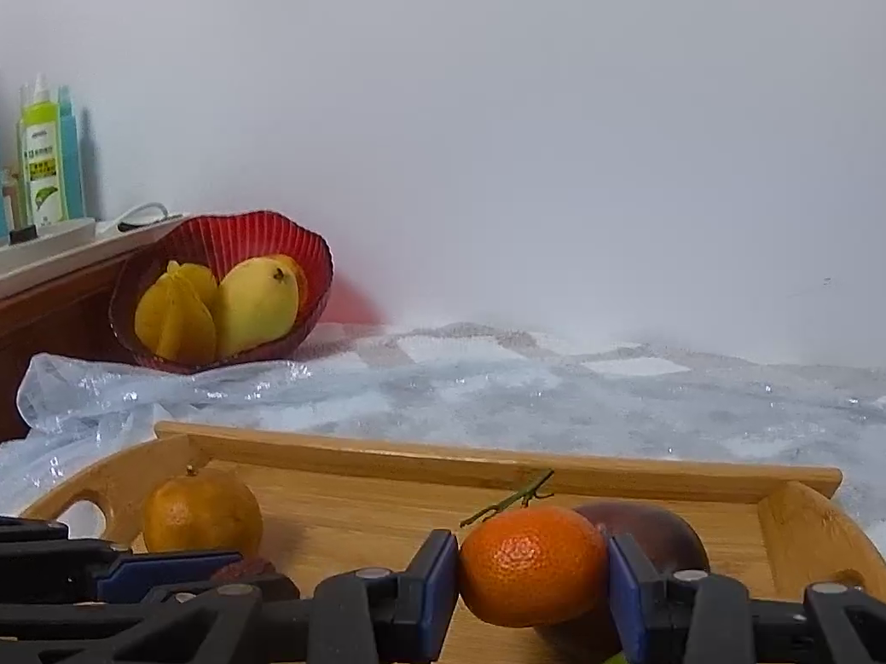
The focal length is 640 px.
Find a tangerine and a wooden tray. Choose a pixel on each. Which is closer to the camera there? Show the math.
Tangerine: pixel (533, 564), depth ≈ 12.9 cm
Wooden tray: pixel (338, 503), depth ≈ 29.8 cm
Depths: 12.9 < 29.8
Answer: tangerine
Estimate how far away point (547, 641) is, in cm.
21.6
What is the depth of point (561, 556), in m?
0.131
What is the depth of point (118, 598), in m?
0.155
